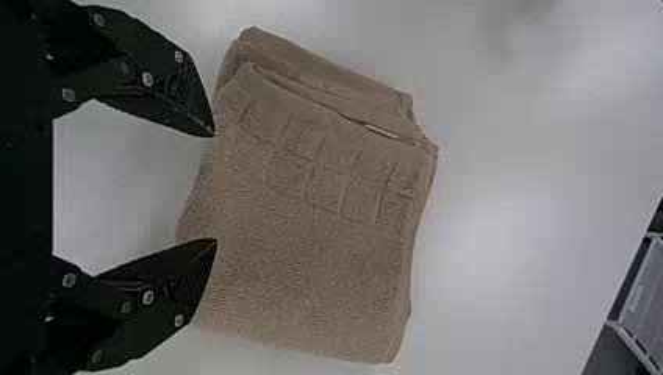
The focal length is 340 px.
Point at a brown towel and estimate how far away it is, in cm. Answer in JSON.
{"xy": [301, 186], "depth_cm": 24.1}
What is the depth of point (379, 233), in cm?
25.5
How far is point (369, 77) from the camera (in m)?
0.310
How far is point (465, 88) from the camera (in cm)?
35.0
